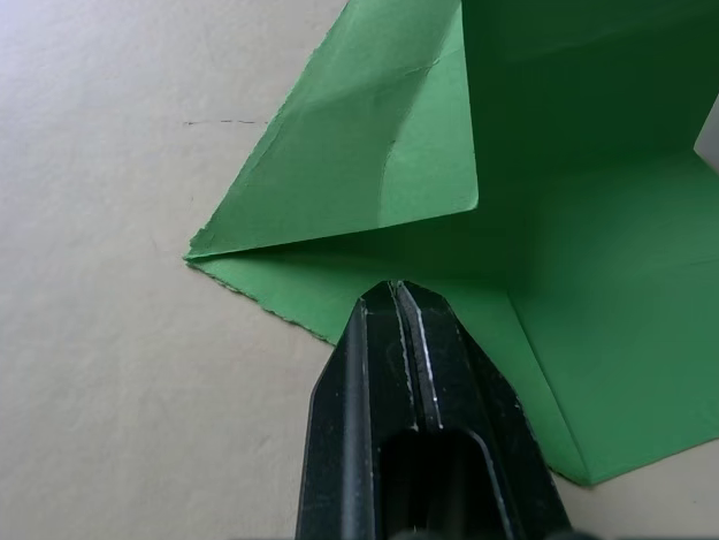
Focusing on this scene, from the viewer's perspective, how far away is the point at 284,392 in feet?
0.308

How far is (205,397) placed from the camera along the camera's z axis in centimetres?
9.3

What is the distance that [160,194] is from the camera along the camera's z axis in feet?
0.392

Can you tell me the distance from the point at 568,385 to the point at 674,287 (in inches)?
1.60

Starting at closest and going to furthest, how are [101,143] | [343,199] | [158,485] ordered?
[158,485] → [343,199] → [101,143]

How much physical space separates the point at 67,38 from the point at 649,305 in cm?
19.5

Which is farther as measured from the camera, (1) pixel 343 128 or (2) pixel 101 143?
(2) pixel 101 143

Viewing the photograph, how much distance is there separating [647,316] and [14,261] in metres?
0.151

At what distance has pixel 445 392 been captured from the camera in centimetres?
6.1

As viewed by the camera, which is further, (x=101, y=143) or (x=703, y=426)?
(x=101, y=143)

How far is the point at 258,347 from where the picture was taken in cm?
9.8

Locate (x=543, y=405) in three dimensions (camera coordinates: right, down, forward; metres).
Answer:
(0.038, 0.028, 0.093)

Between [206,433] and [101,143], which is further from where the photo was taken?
[101,143]

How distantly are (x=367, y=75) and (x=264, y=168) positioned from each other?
0.033 m

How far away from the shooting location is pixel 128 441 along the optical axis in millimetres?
88

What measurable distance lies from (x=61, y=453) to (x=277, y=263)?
57mm

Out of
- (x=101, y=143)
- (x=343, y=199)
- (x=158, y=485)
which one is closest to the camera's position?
(x=158, y=485)

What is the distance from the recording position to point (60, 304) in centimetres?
10.3

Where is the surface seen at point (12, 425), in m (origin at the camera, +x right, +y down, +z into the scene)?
(-0.069, 0.031, 0.089)

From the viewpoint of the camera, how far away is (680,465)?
91mm

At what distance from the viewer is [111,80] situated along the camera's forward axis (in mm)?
143

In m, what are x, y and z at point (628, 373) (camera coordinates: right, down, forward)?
(0.059, 0.023, 0.098)

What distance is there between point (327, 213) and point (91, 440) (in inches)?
2.65
